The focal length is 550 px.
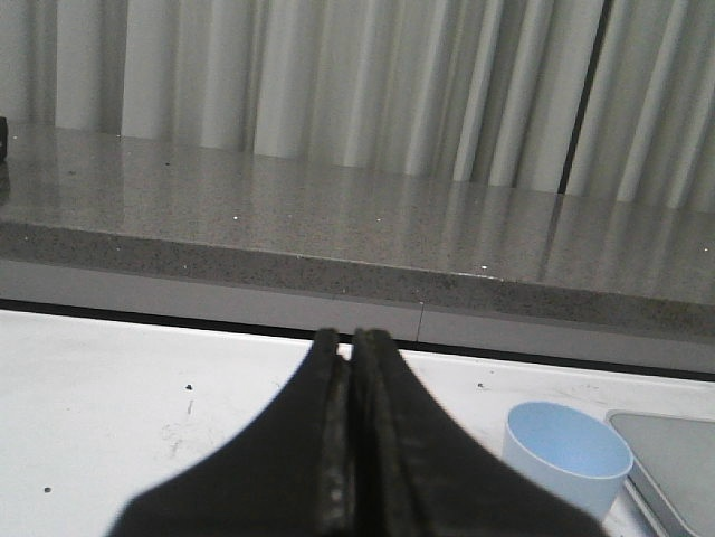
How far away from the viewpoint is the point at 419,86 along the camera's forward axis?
1062 mm

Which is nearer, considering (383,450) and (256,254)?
(383,450)

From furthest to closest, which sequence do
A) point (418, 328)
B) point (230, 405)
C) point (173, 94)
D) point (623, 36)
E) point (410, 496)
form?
point (173, 94) > point (623, 36) > point (418, 328) > point (230, 405) > point (410, 496)

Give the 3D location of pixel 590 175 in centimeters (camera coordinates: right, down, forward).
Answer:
(47.0, -13.8, 111.6)

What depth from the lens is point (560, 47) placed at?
1.031m

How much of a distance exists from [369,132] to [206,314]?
2.075ft

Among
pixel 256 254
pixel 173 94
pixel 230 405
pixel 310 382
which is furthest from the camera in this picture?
pixel 173 94

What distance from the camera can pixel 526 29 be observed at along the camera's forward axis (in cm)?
102.5

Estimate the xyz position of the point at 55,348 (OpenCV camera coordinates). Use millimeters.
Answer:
(-282, 98, 515)

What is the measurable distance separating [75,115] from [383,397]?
46.90 inches

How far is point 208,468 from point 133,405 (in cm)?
42.8

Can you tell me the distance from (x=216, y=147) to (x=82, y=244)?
612 millimetres

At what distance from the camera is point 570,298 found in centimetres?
59.1

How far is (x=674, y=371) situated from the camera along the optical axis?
0.633 m

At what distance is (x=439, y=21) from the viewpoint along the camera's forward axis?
3.325 ft

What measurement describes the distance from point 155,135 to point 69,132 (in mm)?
156

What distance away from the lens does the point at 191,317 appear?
59.4cm

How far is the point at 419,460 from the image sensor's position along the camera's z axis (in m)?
0.071

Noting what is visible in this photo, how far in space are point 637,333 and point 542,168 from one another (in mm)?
560

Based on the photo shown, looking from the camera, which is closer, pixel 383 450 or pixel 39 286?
pixel 383 450

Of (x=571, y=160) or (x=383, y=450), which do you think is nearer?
(x=383, y=450)

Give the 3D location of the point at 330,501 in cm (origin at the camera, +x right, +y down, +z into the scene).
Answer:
(-0.3, 3.1, 6.6)

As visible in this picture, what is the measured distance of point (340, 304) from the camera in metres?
0.595
